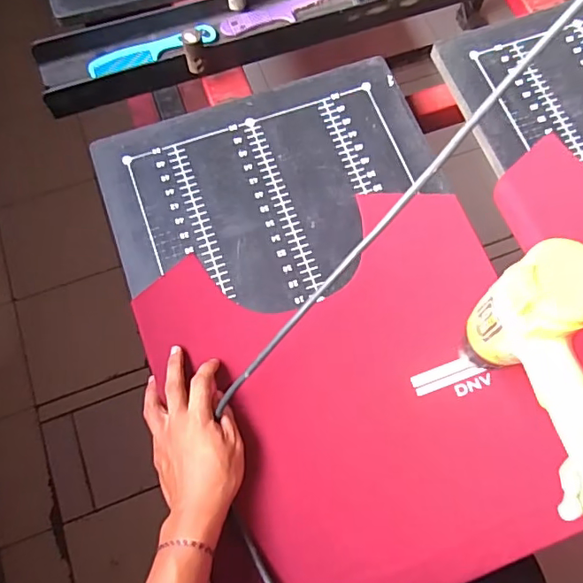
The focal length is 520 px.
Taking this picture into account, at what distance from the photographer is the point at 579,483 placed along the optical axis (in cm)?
34.9

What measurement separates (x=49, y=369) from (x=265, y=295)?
1118 millimetres

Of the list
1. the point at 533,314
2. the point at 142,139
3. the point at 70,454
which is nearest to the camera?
the point at 533,314

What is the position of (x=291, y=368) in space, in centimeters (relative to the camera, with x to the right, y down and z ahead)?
(0.0, 8.4, 56.6)

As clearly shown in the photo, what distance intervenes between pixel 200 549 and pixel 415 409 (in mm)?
261

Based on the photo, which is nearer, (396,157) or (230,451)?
(230,451)

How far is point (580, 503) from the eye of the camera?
1.147 ft

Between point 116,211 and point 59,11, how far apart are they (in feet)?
1.06

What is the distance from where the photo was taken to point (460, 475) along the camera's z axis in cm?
54.2

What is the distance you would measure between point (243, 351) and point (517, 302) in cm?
30.0

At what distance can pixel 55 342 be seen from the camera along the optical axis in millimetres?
1498

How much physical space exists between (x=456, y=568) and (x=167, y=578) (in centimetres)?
27.9

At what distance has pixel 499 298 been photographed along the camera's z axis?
0.40 m

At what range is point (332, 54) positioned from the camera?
1996 mm

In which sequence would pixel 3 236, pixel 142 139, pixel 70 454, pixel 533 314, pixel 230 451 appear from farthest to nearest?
pixel 3 236 → pixel 70 454 → pixel 142 139 → pixel 230 451 → pixel 533 314

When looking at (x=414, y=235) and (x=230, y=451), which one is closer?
(x=230, y=451)

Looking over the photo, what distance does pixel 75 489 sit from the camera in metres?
1.41

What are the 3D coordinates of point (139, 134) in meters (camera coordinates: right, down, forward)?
(-0.191, -0.197, 0.642)

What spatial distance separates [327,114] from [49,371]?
1.18m

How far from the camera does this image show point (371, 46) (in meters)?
1.98

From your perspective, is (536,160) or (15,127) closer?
(536,160)

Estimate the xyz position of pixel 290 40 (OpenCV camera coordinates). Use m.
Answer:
(-0.001, -0.341, 0.690)

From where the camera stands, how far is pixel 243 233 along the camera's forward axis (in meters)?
0.61
